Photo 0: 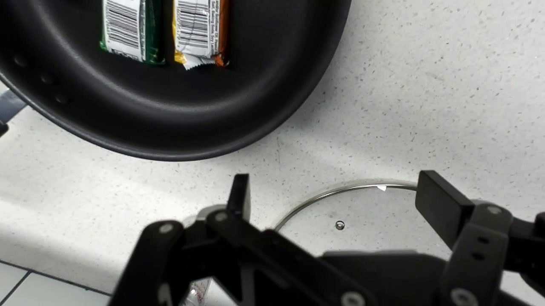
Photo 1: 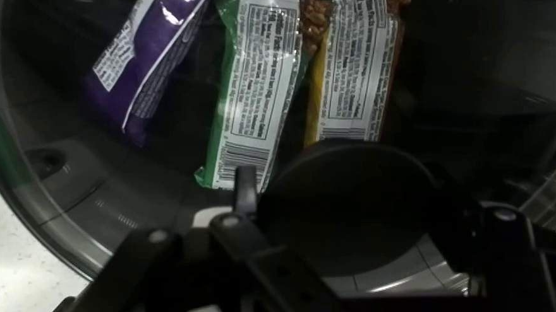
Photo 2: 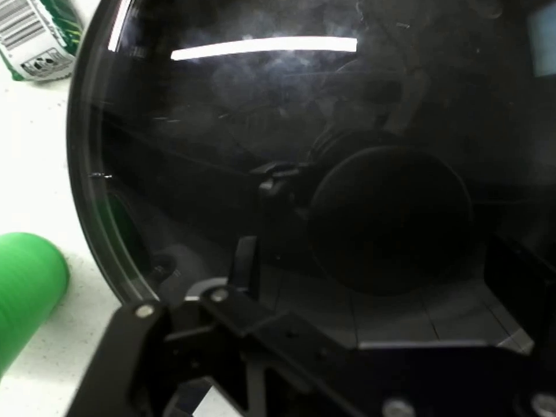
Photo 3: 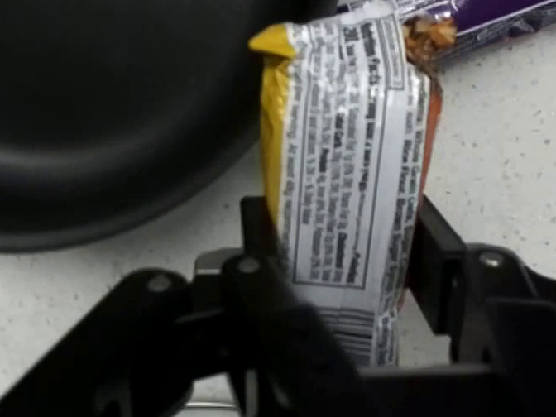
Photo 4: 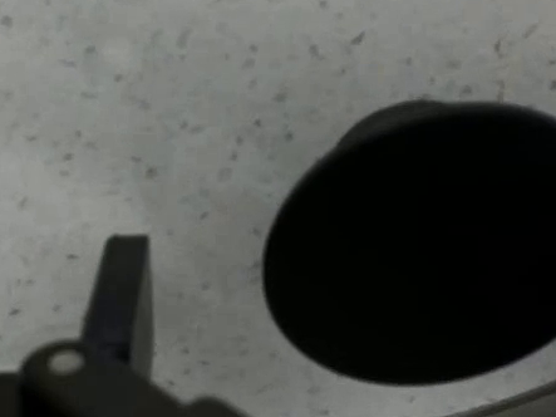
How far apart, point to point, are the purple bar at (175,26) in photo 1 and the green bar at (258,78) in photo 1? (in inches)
About 2 inches apart.
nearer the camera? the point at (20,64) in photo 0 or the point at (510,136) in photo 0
Going with the point at (20,64) in photo 0.
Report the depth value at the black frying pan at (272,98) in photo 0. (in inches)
Its depth is about 10 inches.
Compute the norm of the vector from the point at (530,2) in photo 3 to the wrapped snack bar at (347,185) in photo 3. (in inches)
Approximately 6 inches.
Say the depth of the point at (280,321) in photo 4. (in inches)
That's 6 inches.
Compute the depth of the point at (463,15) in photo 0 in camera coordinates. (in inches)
Maybe 10 inches.
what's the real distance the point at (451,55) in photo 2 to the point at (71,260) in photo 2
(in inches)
roughly 11 inches
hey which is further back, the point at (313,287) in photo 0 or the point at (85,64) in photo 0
The more distant is the point at (85,64) in photo 0.
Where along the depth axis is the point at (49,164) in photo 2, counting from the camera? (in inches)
11 inches, roughly.
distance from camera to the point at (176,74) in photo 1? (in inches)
Maybe 10 inches.
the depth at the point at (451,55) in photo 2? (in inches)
Roughly 9 inches from the viewpoint.
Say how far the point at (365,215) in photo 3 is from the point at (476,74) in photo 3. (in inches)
It's about 6 inches.
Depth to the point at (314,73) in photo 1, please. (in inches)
Its depth is about 10 inches.
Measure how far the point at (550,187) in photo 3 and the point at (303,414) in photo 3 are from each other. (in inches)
It's about 10 inches.
